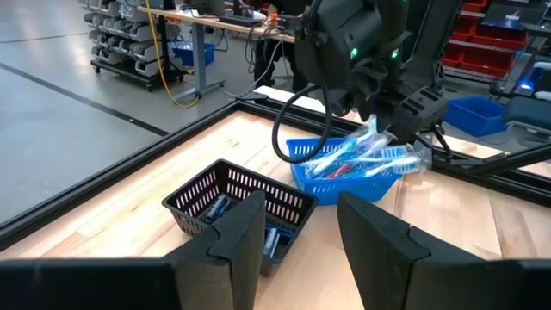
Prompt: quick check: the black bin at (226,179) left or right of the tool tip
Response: Left.

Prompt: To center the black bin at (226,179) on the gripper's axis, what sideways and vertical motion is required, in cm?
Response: Move 8.4 cm to the left and 11.1 cm down.

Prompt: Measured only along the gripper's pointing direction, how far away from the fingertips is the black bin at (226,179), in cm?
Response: I'd say 26.8 cm.

